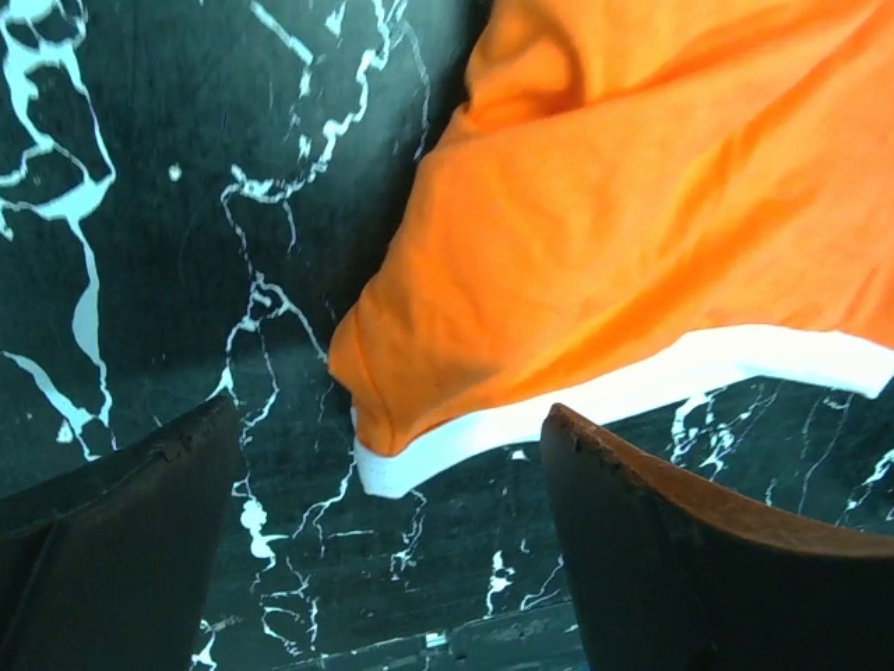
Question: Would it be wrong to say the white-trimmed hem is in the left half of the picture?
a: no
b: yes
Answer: b

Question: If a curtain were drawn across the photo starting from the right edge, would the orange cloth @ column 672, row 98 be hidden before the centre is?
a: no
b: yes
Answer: b

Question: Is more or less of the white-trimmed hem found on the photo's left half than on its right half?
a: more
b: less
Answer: b

